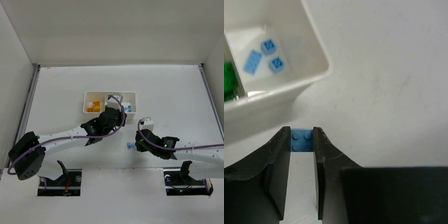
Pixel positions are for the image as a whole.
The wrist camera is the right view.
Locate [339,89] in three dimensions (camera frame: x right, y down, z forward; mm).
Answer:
(4, -35, 323)

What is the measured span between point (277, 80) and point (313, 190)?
0.16m

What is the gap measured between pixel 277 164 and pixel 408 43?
15.21 inches

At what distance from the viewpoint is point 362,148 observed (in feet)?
1.04

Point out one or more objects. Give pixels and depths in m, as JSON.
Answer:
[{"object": "small blue brick", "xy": [302, 141], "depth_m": 0.145}]

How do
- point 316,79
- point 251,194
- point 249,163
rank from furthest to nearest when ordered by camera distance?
point 316,79 > point 249,163 > point 251,194

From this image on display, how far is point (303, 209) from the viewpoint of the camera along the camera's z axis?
0.26 meters

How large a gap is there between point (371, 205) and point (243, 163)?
0.208 feet

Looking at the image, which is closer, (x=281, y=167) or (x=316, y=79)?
(x=281, y=167)

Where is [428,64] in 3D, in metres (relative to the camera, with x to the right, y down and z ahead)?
(0.172, -0.089, 0.411)

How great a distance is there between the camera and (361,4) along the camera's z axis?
381 millimetres

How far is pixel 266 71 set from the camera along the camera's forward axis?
0.919 feet

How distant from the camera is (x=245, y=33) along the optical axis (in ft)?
0.92

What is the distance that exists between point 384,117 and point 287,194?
18.8cm

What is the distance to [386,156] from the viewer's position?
12.97 inches

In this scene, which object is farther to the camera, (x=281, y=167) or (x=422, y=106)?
(x=422, y=106)

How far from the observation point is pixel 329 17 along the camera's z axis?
1.138ft

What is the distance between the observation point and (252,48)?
27.9cm
